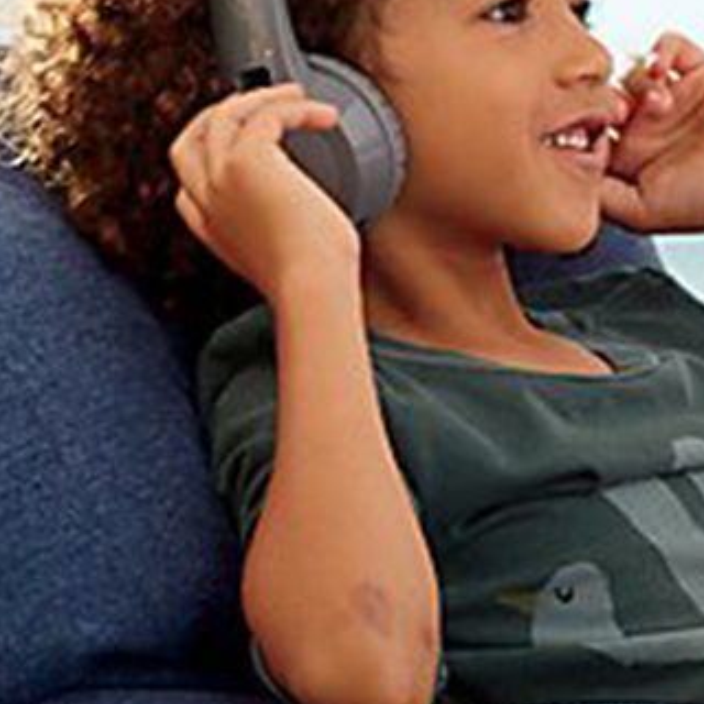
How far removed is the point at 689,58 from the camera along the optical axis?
317 centimetres

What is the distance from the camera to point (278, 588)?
265 cm

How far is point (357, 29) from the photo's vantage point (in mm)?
2862

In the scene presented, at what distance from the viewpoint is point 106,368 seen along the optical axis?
9.14ft

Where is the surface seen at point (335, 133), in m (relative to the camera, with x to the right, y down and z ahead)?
(-0.01, -0.09, 2.78)

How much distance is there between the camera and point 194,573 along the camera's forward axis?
2.77m

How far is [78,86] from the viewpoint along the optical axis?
2.86 m

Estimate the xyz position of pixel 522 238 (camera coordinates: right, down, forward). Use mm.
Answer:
(69, -46, 2877)

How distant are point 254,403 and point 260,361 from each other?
0.03 metres

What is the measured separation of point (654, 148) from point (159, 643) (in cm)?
50

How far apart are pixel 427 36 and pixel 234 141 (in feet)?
0.50

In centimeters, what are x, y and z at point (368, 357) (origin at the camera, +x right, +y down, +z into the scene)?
(1, 0, 269)

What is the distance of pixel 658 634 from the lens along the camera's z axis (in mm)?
2766

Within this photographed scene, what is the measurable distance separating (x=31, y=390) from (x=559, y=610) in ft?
0.73

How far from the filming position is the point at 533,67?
2.86 meters

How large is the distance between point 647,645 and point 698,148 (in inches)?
17.8

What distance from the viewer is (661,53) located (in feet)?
10.4

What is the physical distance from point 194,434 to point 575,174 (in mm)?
199
